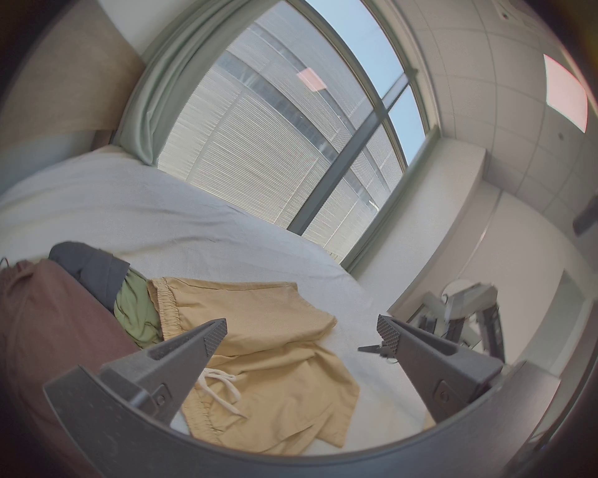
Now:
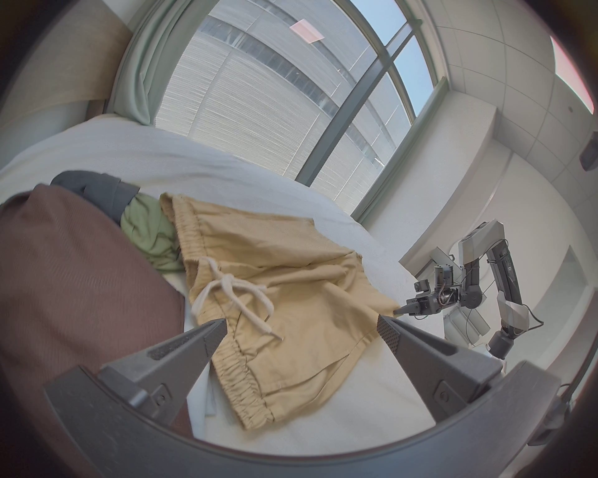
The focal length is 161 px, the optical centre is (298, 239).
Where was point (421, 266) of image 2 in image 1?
[412, 312]
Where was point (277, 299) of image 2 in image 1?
[246, 384]
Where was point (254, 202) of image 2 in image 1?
[240, 267]
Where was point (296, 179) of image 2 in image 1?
[289, 226]
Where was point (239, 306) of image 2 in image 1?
[211, 394]
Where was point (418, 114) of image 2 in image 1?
[409, 162]
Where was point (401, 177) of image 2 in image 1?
[393, 223]
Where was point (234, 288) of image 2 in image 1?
[207, 378]
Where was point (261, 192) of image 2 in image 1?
[249, 252]
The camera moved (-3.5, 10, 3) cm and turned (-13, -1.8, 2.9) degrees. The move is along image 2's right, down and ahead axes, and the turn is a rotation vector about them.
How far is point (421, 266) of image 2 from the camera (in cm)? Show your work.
Same point in image 1: (412, 312)
Lens distortion: too large to triangulate
Depth by eye ≈ 206.8 cm
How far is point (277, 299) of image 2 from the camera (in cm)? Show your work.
Same point in image 1: (246, 384)
Lens distortion: too large to triangulate
Depth by eye ≈ 22.0 cm
